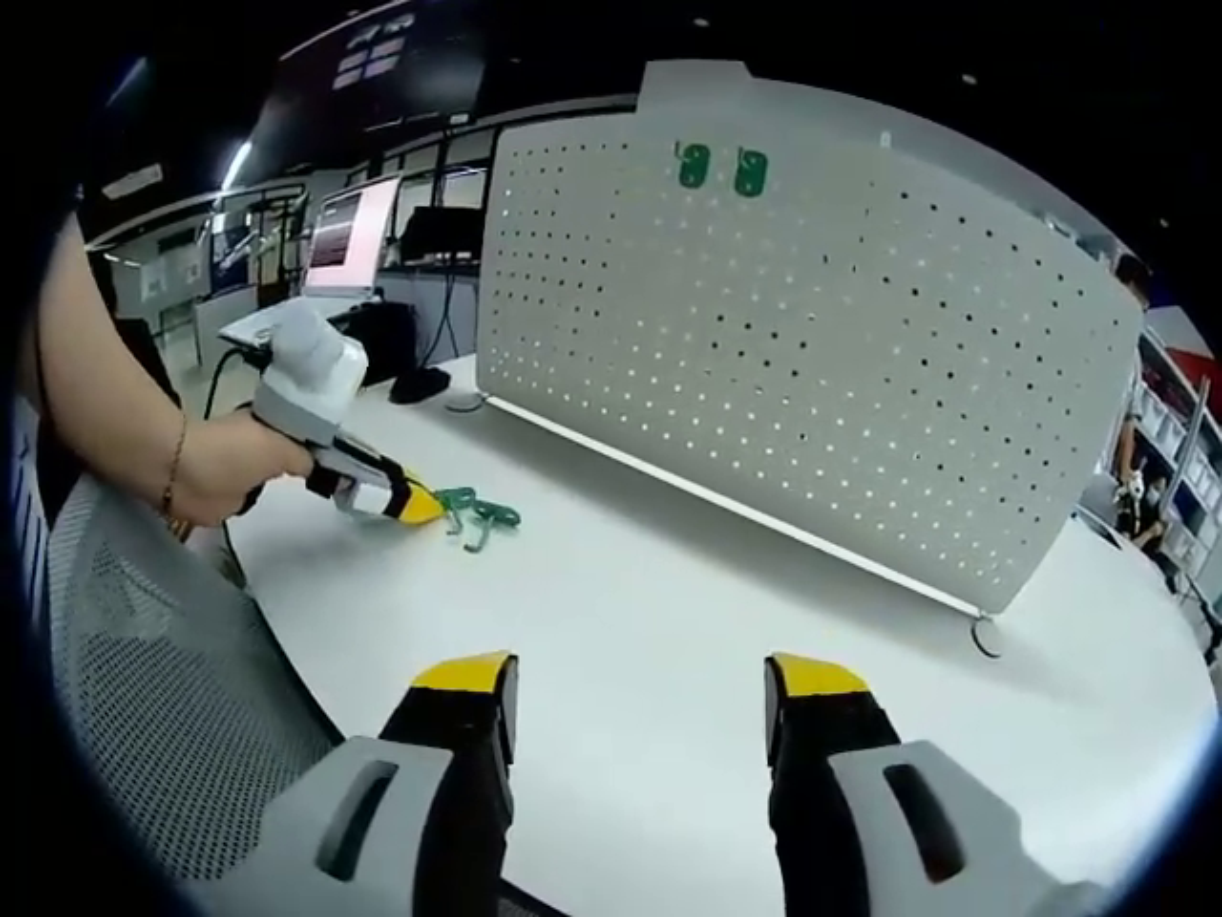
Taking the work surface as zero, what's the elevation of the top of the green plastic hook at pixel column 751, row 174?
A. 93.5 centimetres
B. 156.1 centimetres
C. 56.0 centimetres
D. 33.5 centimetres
D. 33.5 centimetres
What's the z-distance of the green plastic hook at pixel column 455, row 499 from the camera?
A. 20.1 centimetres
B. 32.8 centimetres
B. 32.8 centimetres
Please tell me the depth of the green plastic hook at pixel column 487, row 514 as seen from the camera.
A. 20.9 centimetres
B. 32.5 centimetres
B. 32.5 centimetres
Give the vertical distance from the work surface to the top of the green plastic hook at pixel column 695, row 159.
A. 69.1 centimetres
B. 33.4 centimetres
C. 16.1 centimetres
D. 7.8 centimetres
B. 33.4 centimetres
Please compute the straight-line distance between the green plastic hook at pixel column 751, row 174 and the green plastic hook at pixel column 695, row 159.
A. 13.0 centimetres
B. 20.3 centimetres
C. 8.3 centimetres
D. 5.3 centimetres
D. 5.3 centimetres
